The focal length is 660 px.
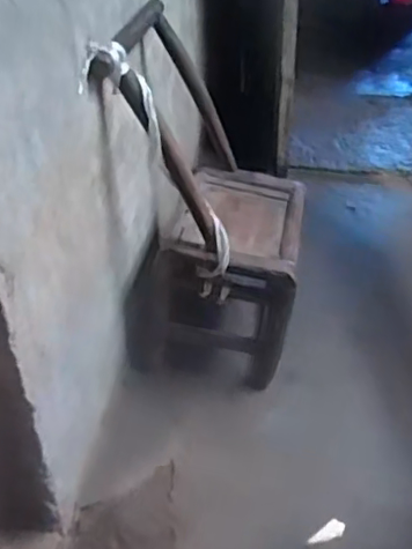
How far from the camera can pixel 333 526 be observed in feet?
3.54

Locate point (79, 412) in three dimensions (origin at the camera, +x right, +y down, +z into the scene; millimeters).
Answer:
(-206, 226, 1098)

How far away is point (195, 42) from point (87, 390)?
116.5 centimetres

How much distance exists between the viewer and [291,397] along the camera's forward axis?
1351 mm

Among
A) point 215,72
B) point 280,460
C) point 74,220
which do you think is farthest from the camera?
point 215,72

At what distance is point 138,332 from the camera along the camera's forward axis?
1302 millimetres

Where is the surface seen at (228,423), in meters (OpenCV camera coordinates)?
(0.045, 0.292, 1.283)

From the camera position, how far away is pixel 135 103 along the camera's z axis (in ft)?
3.44

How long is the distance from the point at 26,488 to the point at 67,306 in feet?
0.86

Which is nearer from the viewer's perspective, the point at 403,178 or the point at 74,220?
the point at 74,220

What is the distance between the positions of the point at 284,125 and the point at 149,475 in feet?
3.82

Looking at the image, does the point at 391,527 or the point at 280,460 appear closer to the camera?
the point at 391,527

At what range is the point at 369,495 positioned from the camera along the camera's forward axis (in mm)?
1161

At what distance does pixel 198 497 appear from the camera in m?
1.15

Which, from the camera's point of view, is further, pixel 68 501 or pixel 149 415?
pixel 149 415

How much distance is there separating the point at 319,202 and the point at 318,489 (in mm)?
1054

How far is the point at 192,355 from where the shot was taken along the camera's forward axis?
4.413 feet

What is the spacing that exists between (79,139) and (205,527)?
65.4cm

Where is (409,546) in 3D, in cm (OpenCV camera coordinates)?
(34.1, 45.6, 107.6)

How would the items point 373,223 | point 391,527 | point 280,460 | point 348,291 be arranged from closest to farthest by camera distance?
point 391,527 < point 280,460 < point 348,291 < point 373,223

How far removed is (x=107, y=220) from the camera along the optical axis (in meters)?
1.14

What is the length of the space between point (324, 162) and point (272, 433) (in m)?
1.18

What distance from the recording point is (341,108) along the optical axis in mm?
2572
